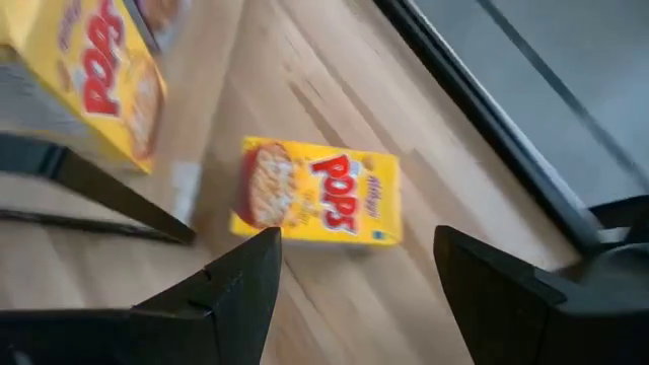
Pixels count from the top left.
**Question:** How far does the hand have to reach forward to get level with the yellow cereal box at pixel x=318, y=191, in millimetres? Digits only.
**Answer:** 127

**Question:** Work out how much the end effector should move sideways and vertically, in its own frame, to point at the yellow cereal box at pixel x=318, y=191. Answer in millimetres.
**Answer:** left by 20, down by 34

